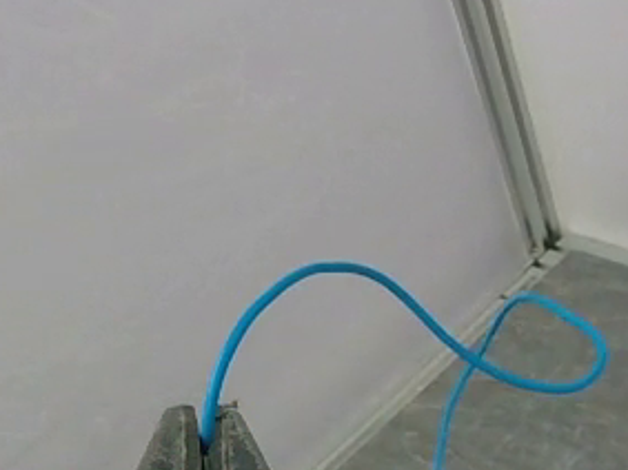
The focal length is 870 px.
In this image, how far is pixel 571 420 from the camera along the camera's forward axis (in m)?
0.776

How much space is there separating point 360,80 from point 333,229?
14.0 centimetres

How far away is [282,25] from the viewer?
76.3 centimetres

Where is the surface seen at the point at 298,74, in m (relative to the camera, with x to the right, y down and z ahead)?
(-0.016, -0.139, 0.785)

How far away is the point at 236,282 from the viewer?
2.618ft

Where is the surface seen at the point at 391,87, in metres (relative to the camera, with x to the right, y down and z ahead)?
(0.071, -0.137, 0.851)

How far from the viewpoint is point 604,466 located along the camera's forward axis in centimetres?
72.7

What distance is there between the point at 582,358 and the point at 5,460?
20.90 inches

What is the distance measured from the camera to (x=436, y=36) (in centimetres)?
86.7

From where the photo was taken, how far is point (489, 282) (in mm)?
1007

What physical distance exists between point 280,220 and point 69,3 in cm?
27.4

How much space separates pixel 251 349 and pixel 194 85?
25.7cm

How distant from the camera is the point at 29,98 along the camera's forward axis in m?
0.645

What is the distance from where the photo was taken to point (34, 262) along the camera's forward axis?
0.676 metres

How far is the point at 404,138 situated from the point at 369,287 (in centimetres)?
15.2

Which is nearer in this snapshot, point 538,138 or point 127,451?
point 127,451

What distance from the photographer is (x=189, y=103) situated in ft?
2.382

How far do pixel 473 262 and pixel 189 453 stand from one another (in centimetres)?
88.4

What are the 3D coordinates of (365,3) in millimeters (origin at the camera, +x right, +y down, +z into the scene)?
(43, -204, 809)

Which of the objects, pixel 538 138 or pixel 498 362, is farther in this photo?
pixel 538 138

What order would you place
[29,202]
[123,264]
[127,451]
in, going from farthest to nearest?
[127,451], [123,264], [29,202]

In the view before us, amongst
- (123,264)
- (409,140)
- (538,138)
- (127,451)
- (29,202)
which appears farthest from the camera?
(538,138)

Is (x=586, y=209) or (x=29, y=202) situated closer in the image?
(x=29, y=202)
